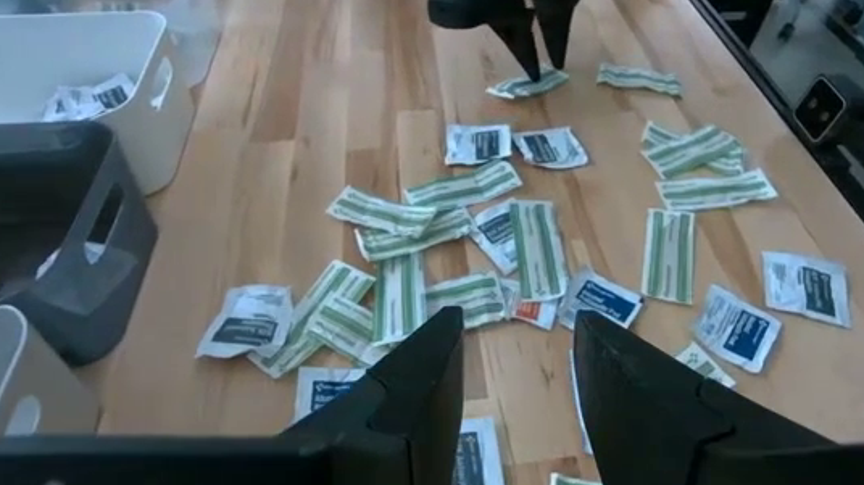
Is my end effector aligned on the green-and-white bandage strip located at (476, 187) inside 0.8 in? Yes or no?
no
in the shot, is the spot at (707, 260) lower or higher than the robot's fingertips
The spot at (707, 260) is higher in the shot.
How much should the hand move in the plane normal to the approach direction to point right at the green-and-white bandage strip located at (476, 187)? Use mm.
Go 16 mm to the left and 40 mm down.
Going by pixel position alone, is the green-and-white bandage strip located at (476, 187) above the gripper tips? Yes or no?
Yes.
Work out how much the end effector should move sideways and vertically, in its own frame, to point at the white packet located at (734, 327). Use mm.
The in-plane displacement from the gripper axis to the white packet located at (734, 327) amounts to 155 mm to the right and 110 mm down.
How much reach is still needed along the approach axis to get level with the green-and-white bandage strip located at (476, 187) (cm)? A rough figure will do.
31 cm.
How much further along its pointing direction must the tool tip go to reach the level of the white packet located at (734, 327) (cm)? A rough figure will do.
About 21 cm, forward only.
